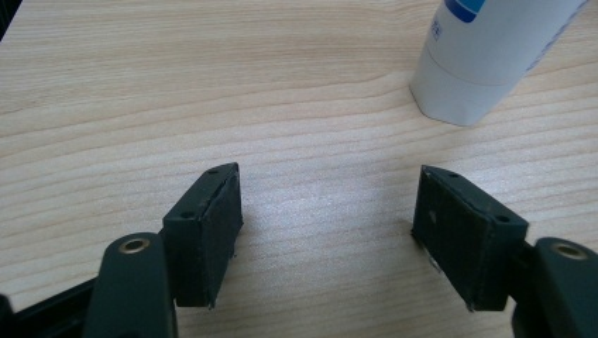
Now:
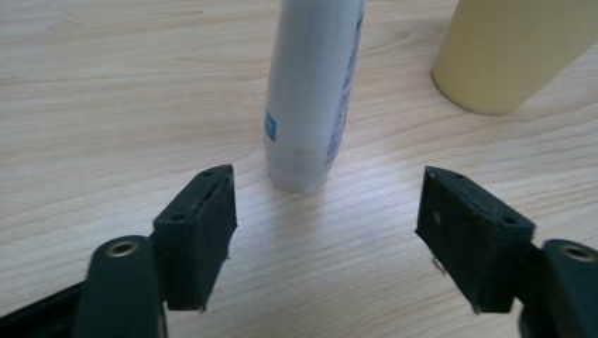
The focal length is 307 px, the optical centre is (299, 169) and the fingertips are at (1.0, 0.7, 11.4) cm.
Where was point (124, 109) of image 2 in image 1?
[233, 19]
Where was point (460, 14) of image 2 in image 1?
out of view
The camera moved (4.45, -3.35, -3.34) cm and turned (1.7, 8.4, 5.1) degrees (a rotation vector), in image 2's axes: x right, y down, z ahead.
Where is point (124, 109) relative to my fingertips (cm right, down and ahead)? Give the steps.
Same point in image 1: (233, 19)
Lens distortion: small
Without the rotation = (233, 19) rotated by (-1.7, -8.4, -5.1) degrees = (172, 32)
Shift in y = 32 - 109 = -77 px
Pixels from centre = 32 - 169 = -137 px
Depth = (focal length · move down - pixels from centre · move ahead) / shift = (307 · (-3.35) - (-137) · (-3.34)) / (-77) = (-1028.45 - 457.58) / (-77) = -1486.03 / (-77) = 19.3 cm
Right of the camera = (x - centre x) · depth / focal length = (124 - 299) · 19.3 / 307 = -11.0 cm
Down from the camera = (y - centre y) · depth / focal length = (109 - 169) · 19.3 / 307 = -3.8 cm
From the fingertips = (right, down, depth) - fingertips = (-11.0, -3.8, 19.3) - (1.0, 0.7, 11.4) = (-12.0, -4.5, 7.9) cm
Between the fingers? no
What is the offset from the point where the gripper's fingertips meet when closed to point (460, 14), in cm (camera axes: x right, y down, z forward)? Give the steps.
Same point in image 1: out of view, so can't triangulate
Depth ≈ 18.8 cm
Right of the camera ≈ 10.0 cm
Down from the camera ≈ -9.6 cm
From the fingertips = (right, down, depth) - fingertips = (10.0, -9.6, 18.8) - (1.0, 0.7, 11.4) = (9.0, -10.3, 7.4) cm
Between the fingers? no
